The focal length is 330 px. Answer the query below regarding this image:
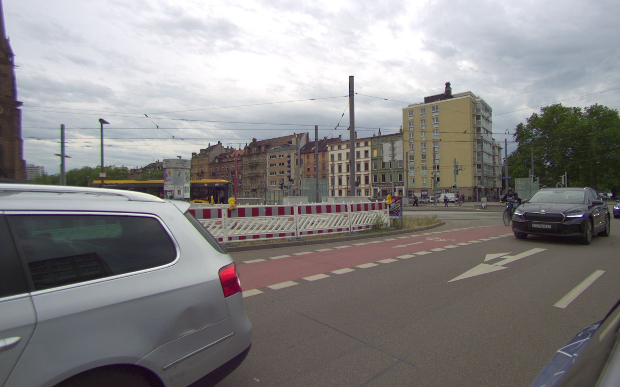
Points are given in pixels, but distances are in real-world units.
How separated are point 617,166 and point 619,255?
80622mm

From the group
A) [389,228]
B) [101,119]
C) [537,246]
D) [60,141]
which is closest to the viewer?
[537,246]

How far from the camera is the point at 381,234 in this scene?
1103 cm

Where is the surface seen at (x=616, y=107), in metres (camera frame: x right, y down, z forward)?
(64.40, -17.34, 69.28)

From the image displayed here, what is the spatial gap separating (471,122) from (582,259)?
7321 centimetres

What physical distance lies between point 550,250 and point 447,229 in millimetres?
4755

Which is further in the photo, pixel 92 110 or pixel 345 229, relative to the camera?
pixel 92 110

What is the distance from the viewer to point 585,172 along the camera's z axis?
67.9 meters

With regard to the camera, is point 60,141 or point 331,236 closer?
point 331,236

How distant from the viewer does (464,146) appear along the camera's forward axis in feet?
239

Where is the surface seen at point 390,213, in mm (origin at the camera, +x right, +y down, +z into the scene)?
(3104, 766, 12691)

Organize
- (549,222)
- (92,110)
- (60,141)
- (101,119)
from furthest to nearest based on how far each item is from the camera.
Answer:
(60,141)
(92,110)
(101,119)
(549,222)

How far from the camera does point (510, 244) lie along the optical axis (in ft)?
29.5

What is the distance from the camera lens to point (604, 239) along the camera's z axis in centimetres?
980

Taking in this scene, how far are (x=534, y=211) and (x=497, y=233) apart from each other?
6.30 feet

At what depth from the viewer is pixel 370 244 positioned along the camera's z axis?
9182mm

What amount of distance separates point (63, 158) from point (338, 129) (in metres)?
21.9

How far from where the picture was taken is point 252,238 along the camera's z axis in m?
9.16

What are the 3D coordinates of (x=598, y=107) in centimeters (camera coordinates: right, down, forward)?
(6037, -1738, 6904)

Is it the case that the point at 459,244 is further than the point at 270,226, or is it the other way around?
the point at 270,226

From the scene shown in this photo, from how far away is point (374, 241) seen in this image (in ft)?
31.9

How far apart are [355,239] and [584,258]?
545 cm

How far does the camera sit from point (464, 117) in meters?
72.7
